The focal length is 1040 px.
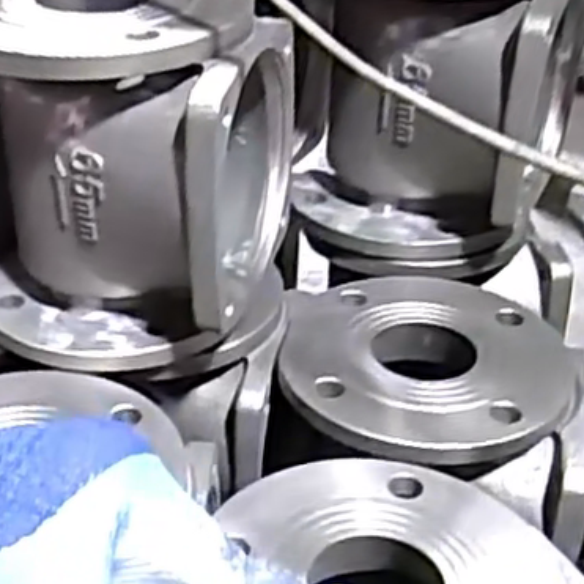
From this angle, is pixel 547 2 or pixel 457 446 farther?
pixel 547 2

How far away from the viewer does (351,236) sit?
74.5 centimetres

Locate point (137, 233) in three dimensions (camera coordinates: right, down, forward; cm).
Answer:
(-8.7, -3.3, 58.6)

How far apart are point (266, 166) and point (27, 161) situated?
16.2 cm

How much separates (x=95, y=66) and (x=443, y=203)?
0.310m

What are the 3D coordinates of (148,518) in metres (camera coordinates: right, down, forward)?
(-0.028, 0.044, 0.201)

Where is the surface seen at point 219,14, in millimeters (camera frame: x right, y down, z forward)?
(-39, -148, 567)

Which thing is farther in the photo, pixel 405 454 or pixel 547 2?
pixel 547 2

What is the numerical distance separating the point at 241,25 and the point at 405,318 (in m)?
0.217

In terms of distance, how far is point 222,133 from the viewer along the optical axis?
1.749ft

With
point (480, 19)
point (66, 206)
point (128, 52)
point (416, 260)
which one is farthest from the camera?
point (416, 260)

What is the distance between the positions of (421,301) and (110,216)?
21.7 cm

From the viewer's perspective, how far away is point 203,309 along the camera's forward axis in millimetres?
586

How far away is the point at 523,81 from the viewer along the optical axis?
2.205ft

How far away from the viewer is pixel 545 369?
63.5 cm

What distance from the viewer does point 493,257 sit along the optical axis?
0.758 metres

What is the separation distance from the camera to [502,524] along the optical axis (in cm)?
53.1

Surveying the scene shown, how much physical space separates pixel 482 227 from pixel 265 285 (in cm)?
17.5

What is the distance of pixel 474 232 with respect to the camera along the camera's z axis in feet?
2.461

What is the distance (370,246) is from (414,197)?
4.5 cm

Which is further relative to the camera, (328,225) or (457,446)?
(328,225)

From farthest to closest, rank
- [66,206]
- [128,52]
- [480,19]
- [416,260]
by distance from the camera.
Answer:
[416,260], [480,19], [66,206], [128,52]

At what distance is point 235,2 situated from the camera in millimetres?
587
